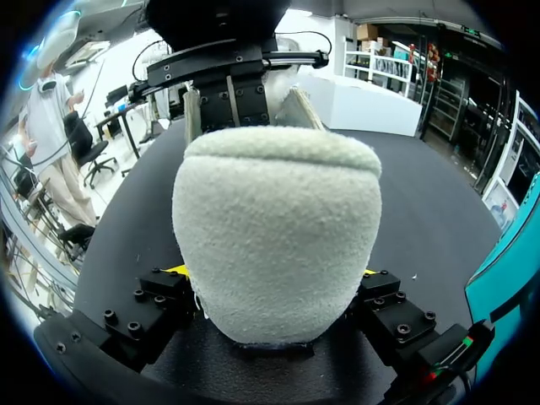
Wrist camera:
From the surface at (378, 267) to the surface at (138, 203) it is 27.3 centimetres.
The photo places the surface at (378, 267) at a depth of 12.3 centimetres.
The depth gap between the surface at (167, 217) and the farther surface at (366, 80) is 319.0 centimetres.
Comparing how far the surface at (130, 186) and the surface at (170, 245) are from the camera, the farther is the surface at (130, 186).
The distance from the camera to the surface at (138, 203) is 18.4 centimetres.
